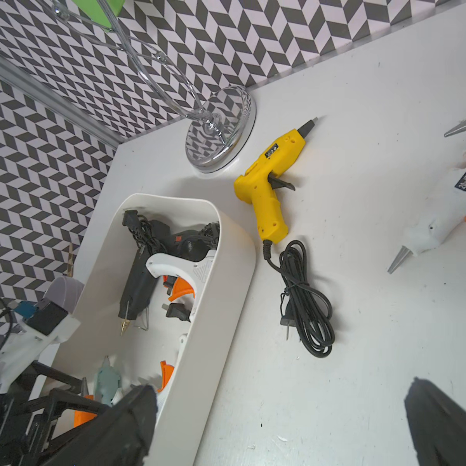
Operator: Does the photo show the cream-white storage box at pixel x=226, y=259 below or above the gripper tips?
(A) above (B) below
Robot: A
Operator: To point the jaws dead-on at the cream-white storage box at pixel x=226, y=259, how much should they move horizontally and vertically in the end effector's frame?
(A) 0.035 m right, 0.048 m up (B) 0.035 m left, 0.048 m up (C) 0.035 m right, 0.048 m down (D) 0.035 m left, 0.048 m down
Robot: D
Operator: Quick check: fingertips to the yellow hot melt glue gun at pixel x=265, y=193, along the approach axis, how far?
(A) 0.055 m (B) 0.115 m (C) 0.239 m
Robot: C
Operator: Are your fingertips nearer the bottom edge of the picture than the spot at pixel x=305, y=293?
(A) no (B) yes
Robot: B
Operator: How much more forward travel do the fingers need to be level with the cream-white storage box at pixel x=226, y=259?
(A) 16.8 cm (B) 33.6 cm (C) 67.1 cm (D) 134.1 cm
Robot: A
